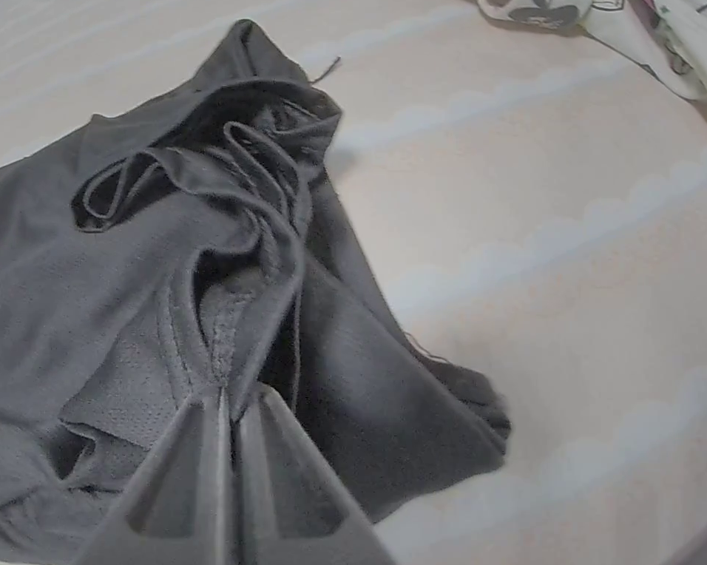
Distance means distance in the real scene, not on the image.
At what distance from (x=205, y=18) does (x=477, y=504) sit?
12.76 inches

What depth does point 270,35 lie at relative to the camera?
0.704 feet

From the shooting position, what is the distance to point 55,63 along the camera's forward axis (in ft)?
0.751

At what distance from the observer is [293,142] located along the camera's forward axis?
0.422ft

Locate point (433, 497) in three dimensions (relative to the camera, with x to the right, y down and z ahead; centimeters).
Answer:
(2.8, 6.7, 12.1)

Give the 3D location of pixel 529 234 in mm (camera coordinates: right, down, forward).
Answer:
(71, -16, 155)

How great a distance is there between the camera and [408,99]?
0.604 feet

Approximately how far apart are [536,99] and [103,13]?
1.247 ft

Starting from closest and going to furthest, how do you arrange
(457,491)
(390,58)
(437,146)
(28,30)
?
(457,491), (437,146), (390,58), (28,30)

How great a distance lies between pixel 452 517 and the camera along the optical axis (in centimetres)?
11.9

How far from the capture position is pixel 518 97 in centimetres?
18.2

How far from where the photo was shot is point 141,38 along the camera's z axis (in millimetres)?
228

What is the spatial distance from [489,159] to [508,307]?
66 mm

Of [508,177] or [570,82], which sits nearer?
[508,177]

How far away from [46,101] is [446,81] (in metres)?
0.290

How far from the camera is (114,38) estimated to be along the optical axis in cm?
23.4

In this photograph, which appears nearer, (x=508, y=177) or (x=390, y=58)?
(x=508, y=177)

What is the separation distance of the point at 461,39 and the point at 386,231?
0.445ft

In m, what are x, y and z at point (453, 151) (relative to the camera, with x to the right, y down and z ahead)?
(0.047, -0.056, 0.171)

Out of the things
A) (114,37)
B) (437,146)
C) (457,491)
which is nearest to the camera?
(457,491)

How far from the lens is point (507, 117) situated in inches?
7.01

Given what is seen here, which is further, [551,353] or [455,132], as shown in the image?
[455,132]

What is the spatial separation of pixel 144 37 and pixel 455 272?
0.282m
